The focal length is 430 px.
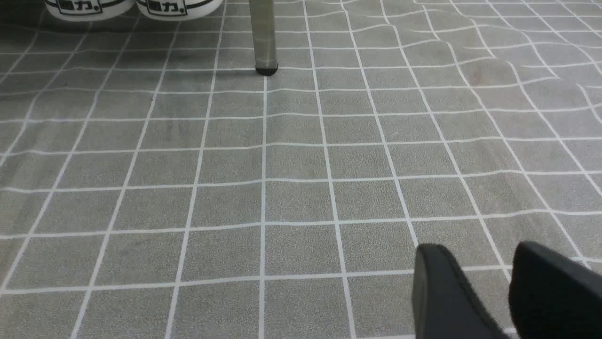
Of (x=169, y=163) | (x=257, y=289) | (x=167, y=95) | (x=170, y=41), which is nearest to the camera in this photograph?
(x=257, y=289)

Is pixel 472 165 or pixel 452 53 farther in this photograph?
pixel 452 53

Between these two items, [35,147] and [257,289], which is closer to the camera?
[257,289]

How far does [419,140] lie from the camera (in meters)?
0.35

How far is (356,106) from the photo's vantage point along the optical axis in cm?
38.8

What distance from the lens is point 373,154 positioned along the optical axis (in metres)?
0.34

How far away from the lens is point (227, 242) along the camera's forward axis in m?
0.27

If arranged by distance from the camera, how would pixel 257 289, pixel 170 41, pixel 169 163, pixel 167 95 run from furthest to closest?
1. pixel 170 41
2. pixel 167 95
3. pixel 169 163
4. pixel 257 289

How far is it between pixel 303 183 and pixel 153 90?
0.593ft

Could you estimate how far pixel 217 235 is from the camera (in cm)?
27.5

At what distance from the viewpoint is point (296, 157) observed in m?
0.33

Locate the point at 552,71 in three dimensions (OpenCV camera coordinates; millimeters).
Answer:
(261, -106, 444)

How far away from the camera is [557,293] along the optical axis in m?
0.10

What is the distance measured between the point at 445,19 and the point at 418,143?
257 millimetres

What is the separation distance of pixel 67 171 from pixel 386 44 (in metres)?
0.34

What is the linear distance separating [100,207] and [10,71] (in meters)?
0.22

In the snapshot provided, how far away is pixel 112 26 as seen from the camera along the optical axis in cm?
47.9

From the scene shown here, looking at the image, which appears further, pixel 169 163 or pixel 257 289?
pixel 169 163

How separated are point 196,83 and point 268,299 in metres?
0.24

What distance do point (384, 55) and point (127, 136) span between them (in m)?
0.27

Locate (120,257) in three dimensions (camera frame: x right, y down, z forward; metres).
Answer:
(-0.110, 0.051, 0.261)

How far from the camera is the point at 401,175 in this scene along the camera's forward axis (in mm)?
322

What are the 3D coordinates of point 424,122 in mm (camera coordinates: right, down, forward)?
(108, -45, 373)
